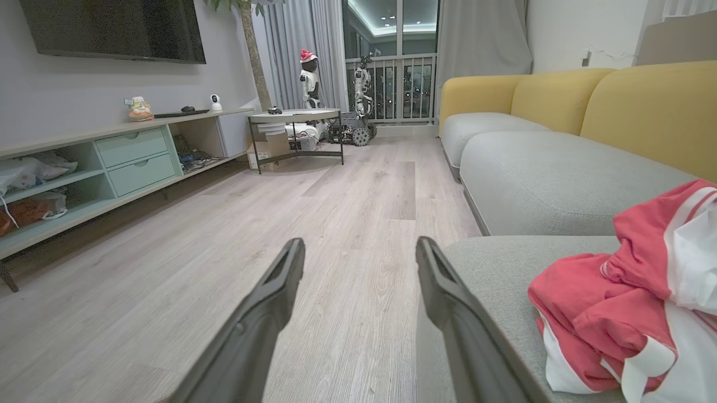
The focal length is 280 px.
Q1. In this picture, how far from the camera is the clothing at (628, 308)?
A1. Looks like 0.222 metres.

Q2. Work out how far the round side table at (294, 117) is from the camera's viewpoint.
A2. 2.176 metres, roughly.

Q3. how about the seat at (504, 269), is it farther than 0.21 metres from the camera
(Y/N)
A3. Y

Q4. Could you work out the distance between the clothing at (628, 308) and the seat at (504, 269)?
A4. approx 0.204 metres

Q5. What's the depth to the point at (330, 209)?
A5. 1.554 metres or so.

